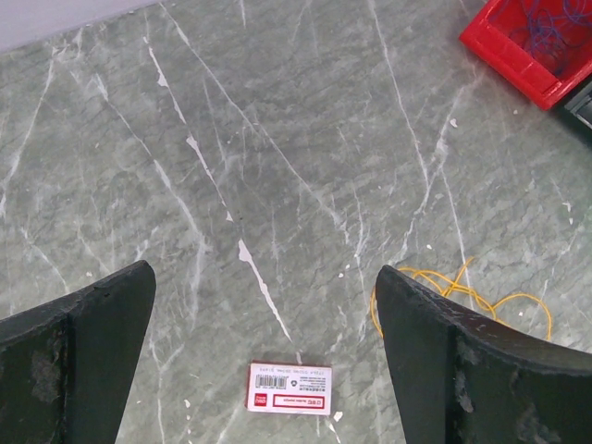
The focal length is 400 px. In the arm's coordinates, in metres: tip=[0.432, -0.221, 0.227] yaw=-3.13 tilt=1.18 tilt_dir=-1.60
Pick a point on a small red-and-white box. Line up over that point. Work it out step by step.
Small red-and-white box: at (288, 388)
Spot straight below the gripper: (247, 313)
Offset right in the image ≈ 0.035 m
Offset up in the image ≈ -0.060 m
Image right, in the arm's axes = (cos(yaw), sin(yaw)) = (cos(-3.13), sin(-3.13)) = (-1.000, -0.012)
Image up, in the arm's axes = (-sin(yaw), cos(yaw)) = (0.012, -1.000)
Move = offset right × image right + offset up × image up = 0.035 × (-1.000, -0.012) + (-0.060) × (0.012, -1.000) = (-0.036, 0.060) m
New position = tip + move = (0.432, -0.221) + (-0.036, 0.060) = (0.396, -0.161) m
Distance to move = √((-0.036)² + 0.060²) = 0.070 m
Lined up to begin with (within 0.02 m)? 0.070 ≥ 0.02, so no
